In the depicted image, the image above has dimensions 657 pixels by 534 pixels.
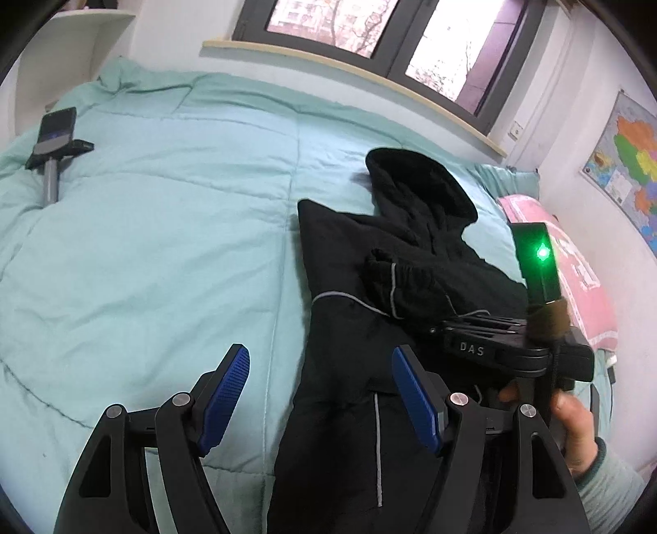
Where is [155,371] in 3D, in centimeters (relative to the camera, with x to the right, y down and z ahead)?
(-13.6, 7.3, 16.3)

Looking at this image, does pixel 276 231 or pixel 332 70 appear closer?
pixel 276 231

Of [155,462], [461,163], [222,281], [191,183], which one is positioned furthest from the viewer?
[461,163]

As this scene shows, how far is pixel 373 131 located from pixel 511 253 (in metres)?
0.580

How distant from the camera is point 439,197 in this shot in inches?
18.34

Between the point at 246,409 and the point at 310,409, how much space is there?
5.0 centimetres

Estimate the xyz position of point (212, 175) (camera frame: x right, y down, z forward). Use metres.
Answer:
(-0.171, -0.162, 0.343)

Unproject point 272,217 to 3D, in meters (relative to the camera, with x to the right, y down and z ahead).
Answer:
(-0.069, -0.086, 0.332)

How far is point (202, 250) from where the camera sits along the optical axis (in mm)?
255

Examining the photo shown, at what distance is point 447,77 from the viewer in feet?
2.379

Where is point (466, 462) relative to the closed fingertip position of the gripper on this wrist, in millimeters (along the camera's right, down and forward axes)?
(36, 11, -86)

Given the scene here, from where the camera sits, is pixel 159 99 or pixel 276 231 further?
pixel 159 99

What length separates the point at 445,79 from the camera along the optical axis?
733mm

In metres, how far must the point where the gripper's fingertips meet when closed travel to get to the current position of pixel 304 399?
0.076

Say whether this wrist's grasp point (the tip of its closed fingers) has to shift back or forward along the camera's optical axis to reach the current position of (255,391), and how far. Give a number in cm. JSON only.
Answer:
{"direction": "forward", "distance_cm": 5.7}

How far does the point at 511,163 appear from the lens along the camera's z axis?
83.0 cm

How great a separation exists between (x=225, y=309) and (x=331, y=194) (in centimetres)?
28.2

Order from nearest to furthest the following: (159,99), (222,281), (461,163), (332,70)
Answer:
(222,281) → (159,99) → (332,70) → (461,163)

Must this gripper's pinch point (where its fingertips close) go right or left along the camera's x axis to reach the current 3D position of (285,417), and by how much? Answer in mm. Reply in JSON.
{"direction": "left", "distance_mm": 30}

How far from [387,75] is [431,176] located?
64.4 cm

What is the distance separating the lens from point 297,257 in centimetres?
29.8

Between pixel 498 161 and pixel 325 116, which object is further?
pixel 498 161

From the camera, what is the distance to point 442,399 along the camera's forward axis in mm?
72

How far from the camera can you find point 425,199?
1.561 feet

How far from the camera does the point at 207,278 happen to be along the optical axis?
0.777ft

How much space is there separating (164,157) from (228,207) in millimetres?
181

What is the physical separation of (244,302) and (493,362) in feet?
0.717
